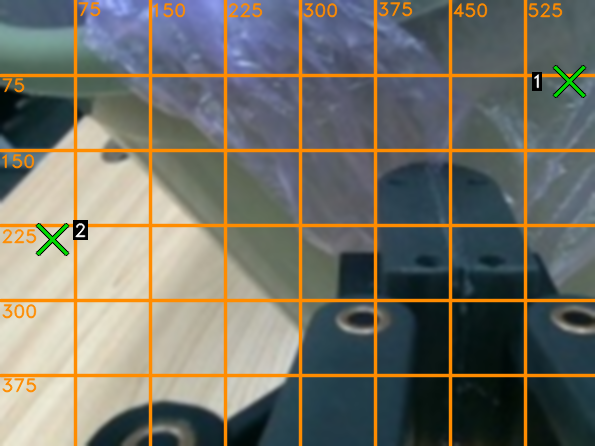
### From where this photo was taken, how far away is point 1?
That's 4 in.

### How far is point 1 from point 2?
Roughly 16 in in a straight line.

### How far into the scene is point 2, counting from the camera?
It's about 18 in away.

